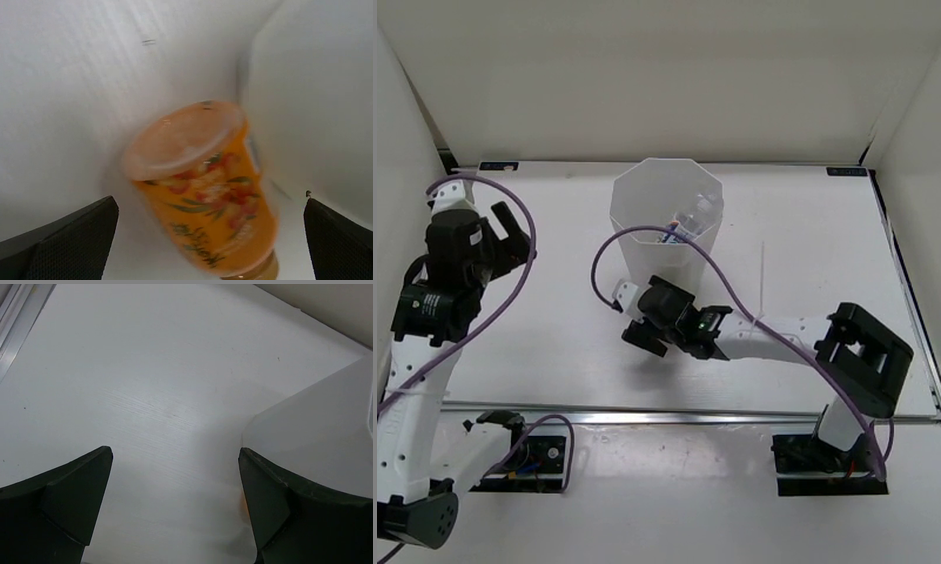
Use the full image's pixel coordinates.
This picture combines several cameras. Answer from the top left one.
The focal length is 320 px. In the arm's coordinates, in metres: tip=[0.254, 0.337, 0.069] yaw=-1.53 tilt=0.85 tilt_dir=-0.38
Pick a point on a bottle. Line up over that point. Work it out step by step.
Bottle: pixel (207, 191)
Where the gripper would land: (208, 206)
Offset right in the picture ≈ -0.007 m
Offset up in the picture ≈ 0.010 m
Picture right, in the arm's axes = (cos(yaw), sin(yaw)) = (cos(-1.53), sin(-1.53)) = (0.041, -0.999)
Picture up, in the arm's axes = (-sin(yaw), cos(yaw)) = (0.999, 0.041)
Move = offset right × picture right + offset up × picture up = -0.007 × (0.041, -0.999) + 0.010 × (0.999, 0.041) = (0.010, 0.007) m
Target = tip + move = (0.254, 0.337) + (0.010, 0.007) = (0.264, 0.344) m
Length of the move = √(0.010² + 0.007²) = 0.012 m
Lined up before moving (within 0.02 m)? 0.012 < 0.02, so yes
